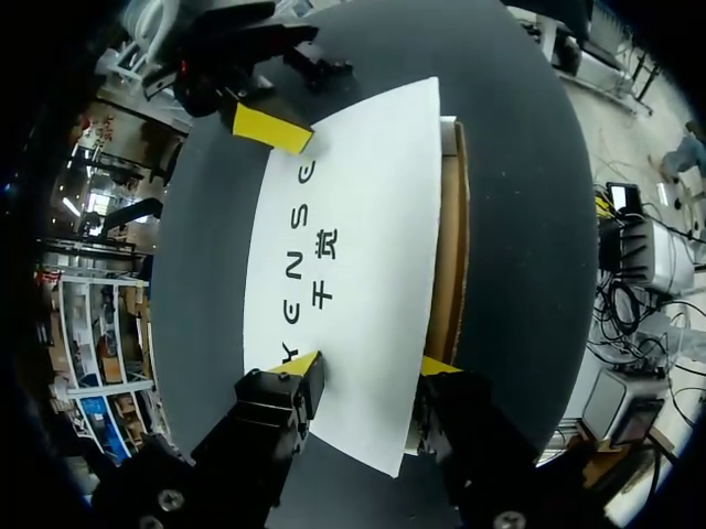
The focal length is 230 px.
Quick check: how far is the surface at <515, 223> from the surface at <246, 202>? 10.2in.
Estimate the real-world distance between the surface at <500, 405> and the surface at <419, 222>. 5.4in.
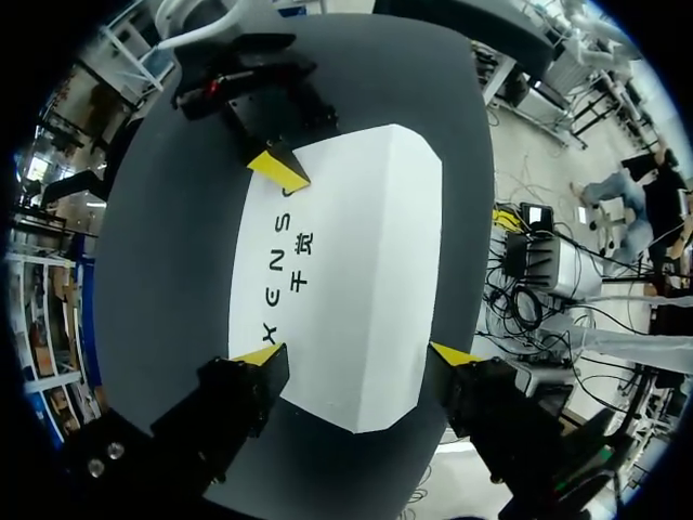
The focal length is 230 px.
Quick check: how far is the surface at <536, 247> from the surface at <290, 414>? 42.9in.
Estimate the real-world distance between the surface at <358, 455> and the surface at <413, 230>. 10.3in.
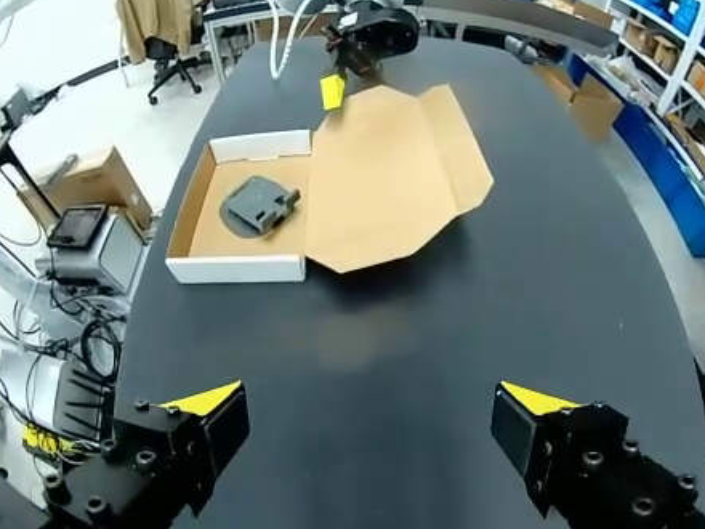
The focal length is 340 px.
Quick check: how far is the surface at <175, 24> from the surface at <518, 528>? 102.0in.
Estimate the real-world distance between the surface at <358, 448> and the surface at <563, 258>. 12.2in.
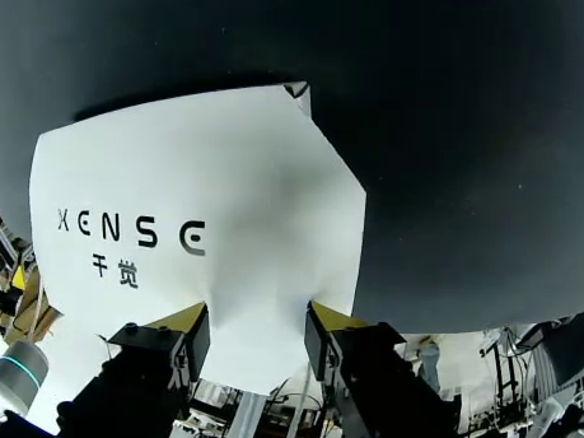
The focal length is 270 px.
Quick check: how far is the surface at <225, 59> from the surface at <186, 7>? 1.6in.
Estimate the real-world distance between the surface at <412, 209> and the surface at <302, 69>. 4.1in.
